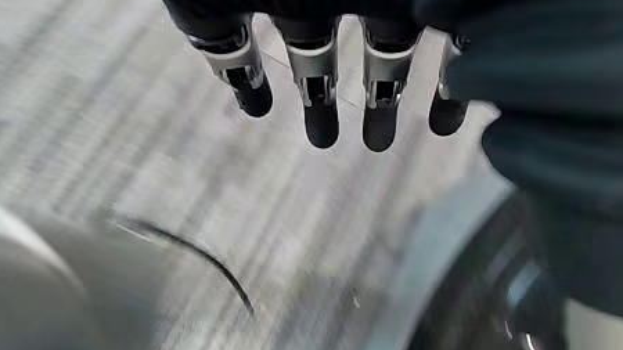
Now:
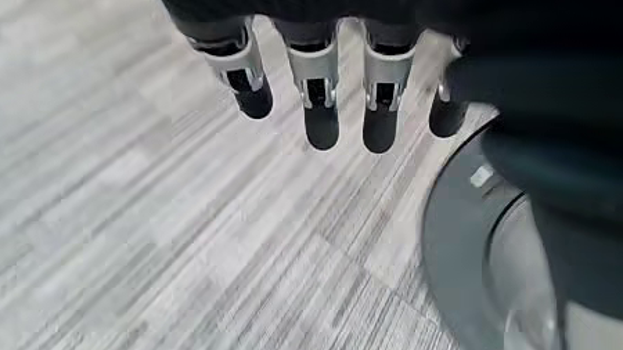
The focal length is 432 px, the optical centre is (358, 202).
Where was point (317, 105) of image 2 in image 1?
on the gripper
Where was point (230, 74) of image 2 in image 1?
on the gripper
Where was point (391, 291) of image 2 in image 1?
hidden
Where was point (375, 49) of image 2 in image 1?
on the gripper
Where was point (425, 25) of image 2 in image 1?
on the gripper
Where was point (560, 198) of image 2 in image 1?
on the gripper
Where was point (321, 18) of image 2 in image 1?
on the gripper
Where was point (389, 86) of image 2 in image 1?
on the gripper
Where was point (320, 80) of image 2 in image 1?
on the gripper
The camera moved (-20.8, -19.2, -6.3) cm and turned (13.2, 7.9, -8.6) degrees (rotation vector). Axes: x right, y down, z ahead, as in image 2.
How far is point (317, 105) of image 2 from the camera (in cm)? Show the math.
Same point in image 1: it moves with the camera, so can't triangulate
Estimated depth: about 17.6 cm
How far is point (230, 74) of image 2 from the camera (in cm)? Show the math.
Same point in image 1: it moves with the camera, so can't triangulate
Estimated depth: about 15.2 cm
